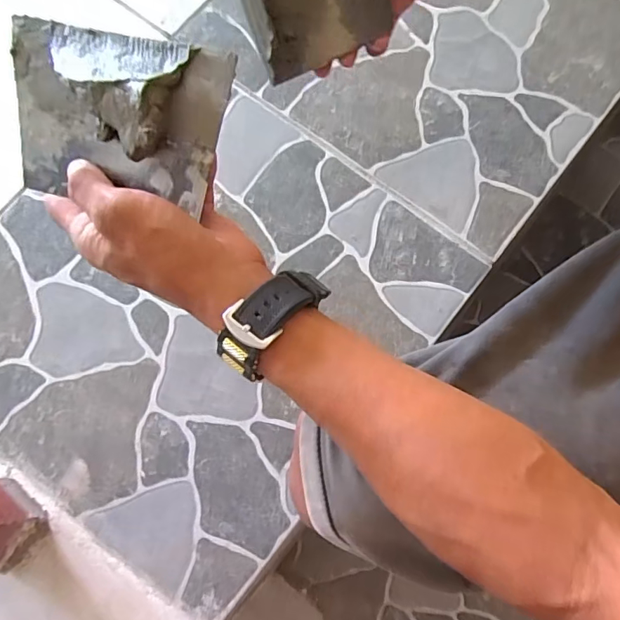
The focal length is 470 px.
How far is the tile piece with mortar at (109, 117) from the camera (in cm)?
26.4
